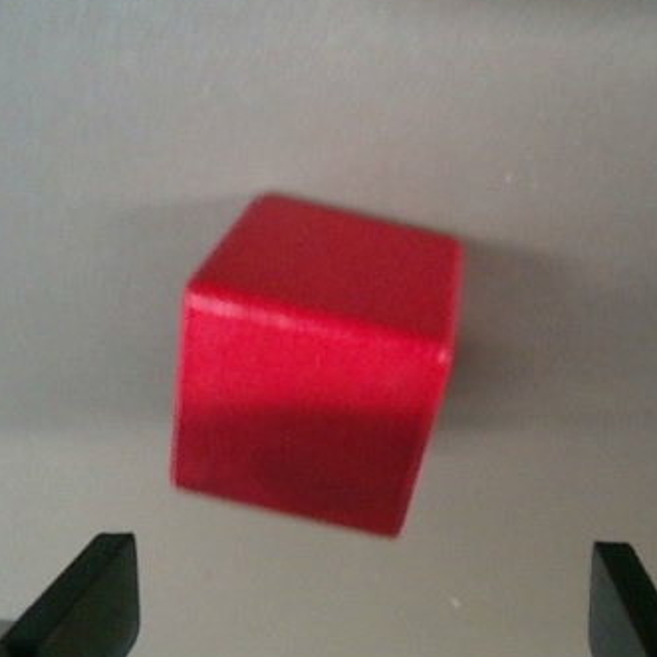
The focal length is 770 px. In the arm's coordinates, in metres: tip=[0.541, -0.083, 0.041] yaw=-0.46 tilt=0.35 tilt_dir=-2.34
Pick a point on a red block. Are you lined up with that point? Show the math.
Red block: pixel (320, 308)
Going straight down, the gripper lands at: (396, 437)
Offset right in the image ≈ -0.008 m
Offset up in the image ≈ 0.061 m
Image right, in the arm's axes = (cos(yaw), sin(yaw)) = (cos(-0.46), sin(-0.46)) = (0.896, -0.444)
Image up, in the arm's axes = (-sin(yaw), cos(yaw)) = (0.444, 0.896)
Move = offset right · image right + offset up · image up = -0.008 · (0.896, -0.444) + 0.061 · (0.444, 0.896) = (0.020, 0.058) m
Target = tip + move = (0.541, -0.083) + (0.020, 0.058) = (0.561, -0.025) m
Length of the move = √(0.020² + 0.058²) = 0.061 m
Lined up (within 0.02 m)? 0.061 ≥ 0.02, so no
